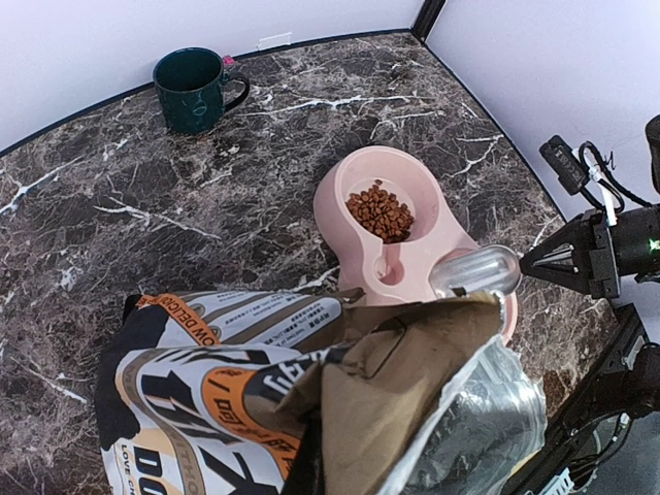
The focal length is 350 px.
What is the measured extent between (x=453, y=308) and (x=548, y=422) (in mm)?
454

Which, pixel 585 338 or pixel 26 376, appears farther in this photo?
pixel 585 338

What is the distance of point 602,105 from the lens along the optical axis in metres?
0.420

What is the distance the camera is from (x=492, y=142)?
54.5cm

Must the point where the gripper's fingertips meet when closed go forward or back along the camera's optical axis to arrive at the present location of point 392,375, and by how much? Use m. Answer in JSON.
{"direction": "back", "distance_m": 0.017}

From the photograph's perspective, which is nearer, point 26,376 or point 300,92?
point 26,376

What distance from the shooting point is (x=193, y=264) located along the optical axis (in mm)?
375

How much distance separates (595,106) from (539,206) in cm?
20.6

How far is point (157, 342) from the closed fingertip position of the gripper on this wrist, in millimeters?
131

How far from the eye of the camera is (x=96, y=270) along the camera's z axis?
0.348 m

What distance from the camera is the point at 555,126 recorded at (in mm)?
518

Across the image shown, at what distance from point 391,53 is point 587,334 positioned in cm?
59.8

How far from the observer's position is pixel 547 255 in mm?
293

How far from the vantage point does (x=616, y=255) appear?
0.226m

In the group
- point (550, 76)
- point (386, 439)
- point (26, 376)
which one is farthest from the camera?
point (550, 76)

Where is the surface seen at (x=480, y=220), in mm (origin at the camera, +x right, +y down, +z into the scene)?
(229, -41, 475)

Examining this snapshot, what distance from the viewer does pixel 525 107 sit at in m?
0.559

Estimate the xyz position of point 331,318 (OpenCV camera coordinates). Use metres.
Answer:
(0.006, 0.040, 0.204)

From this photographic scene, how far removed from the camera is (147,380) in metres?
0.135

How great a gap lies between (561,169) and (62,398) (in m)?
0.544

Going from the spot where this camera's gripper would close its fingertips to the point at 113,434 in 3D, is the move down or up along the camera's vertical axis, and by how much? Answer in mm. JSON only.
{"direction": "down", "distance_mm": 56}

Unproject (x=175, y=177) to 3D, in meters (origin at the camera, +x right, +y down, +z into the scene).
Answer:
(-0.180, -0.088, 0.409)

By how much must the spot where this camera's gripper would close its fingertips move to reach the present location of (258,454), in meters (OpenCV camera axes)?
(-0.025, 0.020, 0.020)

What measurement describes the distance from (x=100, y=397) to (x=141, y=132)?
37.2cm

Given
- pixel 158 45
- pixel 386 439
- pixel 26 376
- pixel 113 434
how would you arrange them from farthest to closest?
pixel 158 45
pixel 26 376
pixel 113 434
pixel 386 439

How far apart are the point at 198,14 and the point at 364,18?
1.087 feet

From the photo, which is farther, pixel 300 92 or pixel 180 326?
pixel 300 92
